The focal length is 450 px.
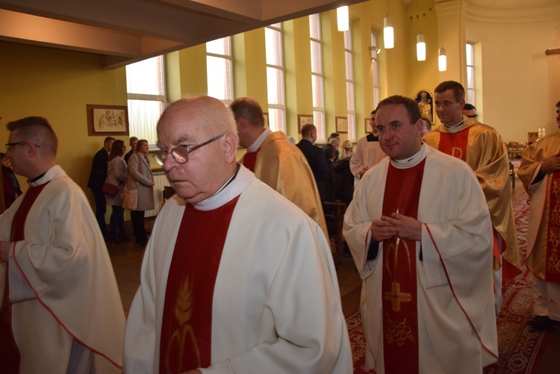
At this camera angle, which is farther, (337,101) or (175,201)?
(337,101)

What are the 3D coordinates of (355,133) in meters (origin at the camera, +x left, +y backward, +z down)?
(-2.80, -16.86, -1.98)

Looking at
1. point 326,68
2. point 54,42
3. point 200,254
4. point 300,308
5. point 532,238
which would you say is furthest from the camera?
point 326,68

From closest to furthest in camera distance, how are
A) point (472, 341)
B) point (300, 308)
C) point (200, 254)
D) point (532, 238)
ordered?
point (300, 308)
point (200, 254)
point (472, 341)
point (532, 238)

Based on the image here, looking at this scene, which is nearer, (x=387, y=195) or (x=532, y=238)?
(x=387, y=195)

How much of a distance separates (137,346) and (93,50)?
648 centimetres

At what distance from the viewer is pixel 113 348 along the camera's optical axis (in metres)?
2.72

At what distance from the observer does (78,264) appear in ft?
8.36

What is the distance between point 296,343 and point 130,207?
21.6ft

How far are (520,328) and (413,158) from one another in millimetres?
2204

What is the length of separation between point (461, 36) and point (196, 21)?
1449 centimetres

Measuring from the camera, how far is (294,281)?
55.7 inches

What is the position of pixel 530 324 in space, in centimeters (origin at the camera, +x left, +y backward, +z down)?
(-217, -392, 119)

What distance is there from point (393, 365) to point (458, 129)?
2.27 meters

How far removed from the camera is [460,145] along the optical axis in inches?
156

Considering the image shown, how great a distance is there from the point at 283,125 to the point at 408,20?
953 centimetres

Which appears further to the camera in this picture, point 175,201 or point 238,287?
point 175,201

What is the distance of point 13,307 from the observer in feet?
8.80

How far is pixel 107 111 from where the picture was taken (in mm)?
8625

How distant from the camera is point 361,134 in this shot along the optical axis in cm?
1684

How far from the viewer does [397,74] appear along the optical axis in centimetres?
1866

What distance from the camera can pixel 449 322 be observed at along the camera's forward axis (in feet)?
8.00

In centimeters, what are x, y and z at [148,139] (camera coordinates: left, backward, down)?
(285, -982, -102)
